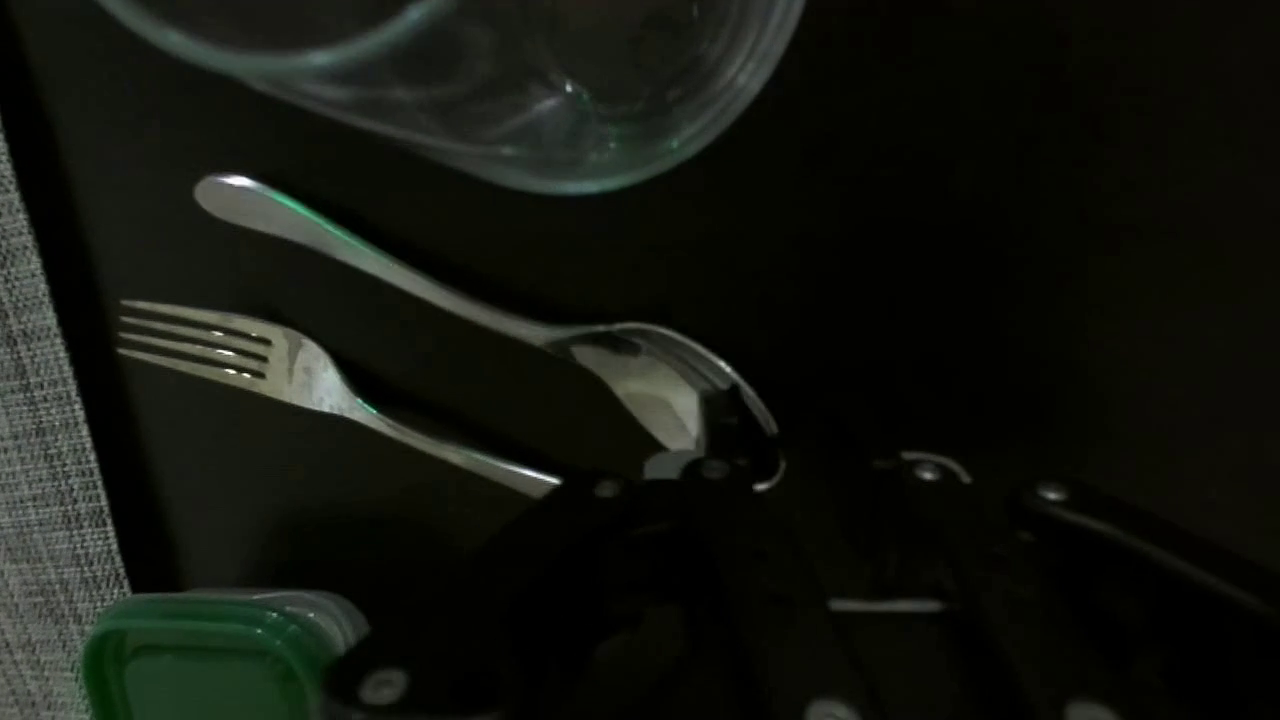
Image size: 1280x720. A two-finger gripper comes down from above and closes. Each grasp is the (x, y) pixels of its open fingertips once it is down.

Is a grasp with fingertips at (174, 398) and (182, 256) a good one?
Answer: Yes

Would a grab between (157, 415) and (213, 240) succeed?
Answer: Yes

